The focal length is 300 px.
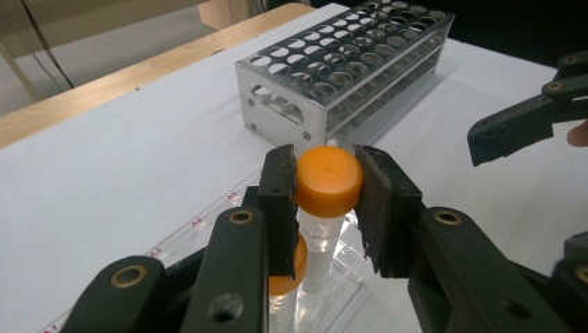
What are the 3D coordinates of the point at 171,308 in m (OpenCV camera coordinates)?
(-0.026, 0.030, 0.063)

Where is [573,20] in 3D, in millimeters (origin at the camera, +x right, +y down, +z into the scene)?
(651, -341, 699)

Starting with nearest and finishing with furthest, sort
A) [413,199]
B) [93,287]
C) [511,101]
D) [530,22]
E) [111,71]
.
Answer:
1. [93,287]
2. [413,199]
3. [511,101]
4. [530,22]
5. [111,71]

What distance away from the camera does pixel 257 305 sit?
49 mm

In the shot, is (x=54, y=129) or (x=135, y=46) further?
(x=135, y=46)

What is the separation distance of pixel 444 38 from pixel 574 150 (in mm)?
178

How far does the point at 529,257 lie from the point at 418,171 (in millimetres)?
103

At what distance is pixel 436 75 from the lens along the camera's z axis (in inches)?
15.25

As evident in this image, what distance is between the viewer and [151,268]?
0.199ft

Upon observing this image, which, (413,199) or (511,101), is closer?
(413,199)

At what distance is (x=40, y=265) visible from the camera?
0.711ft

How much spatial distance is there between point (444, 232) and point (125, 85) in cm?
45.8

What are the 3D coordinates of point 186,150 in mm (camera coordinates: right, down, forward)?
(-106, -16, 298)

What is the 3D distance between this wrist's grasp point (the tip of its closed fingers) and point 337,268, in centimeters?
12.7

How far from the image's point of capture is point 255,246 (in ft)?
0.208

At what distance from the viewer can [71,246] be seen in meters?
0.227

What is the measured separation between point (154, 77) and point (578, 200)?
50.2 cm

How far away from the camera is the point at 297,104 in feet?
0.787

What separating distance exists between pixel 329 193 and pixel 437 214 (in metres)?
0.031

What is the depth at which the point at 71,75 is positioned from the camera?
173.4cm

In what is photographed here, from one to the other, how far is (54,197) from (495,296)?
0.319 meters

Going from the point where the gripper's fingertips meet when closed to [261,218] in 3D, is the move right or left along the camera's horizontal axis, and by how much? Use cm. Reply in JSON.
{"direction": "left", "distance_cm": 1.8}

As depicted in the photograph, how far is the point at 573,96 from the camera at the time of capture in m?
0.141

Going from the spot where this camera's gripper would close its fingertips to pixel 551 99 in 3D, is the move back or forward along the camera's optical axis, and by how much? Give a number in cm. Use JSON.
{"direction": "forward", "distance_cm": 3.1}

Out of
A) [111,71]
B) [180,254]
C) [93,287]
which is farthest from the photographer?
[111,71]

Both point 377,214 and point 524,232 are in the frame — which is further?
point 524,232

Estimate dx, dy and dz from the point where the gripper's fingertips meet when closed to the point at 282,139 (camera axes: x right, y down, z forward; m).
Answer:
(-0.021, -0.027, 0.173)
